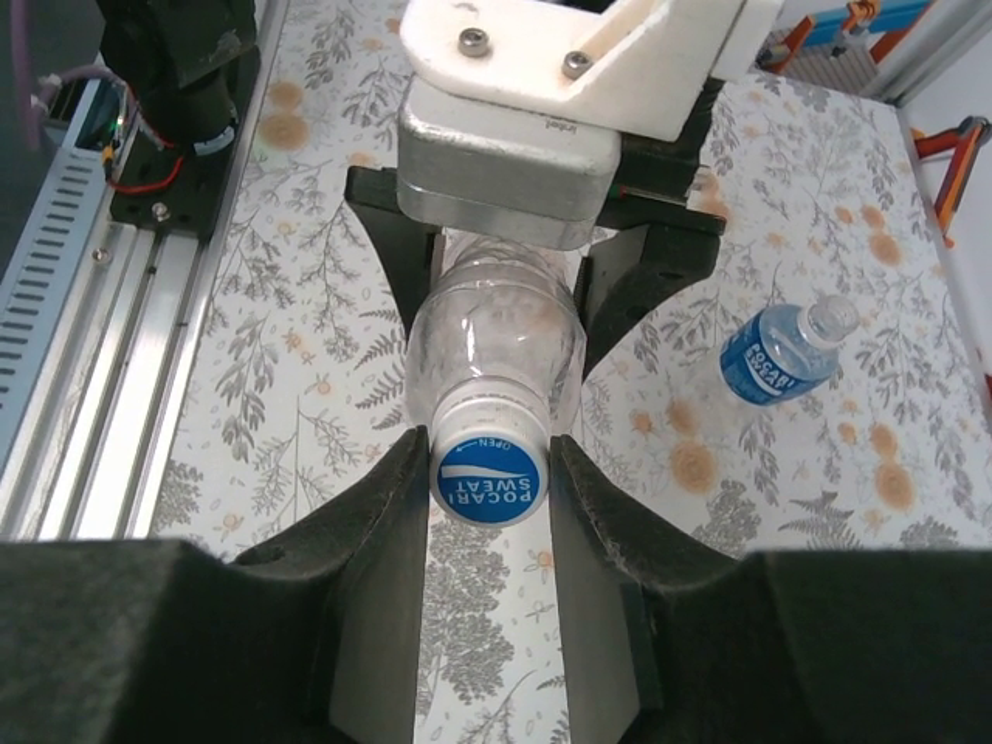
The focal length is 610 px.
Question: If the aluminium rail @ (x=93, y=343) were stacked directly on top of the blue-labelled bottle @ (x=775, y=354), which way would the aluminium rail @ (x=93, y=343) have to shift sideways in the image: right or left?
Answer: right

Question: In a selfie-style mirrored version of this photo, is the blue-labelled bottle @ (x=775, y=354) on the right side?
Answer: no

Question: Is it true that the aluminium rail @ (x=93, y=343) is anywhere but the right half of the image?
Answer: yes

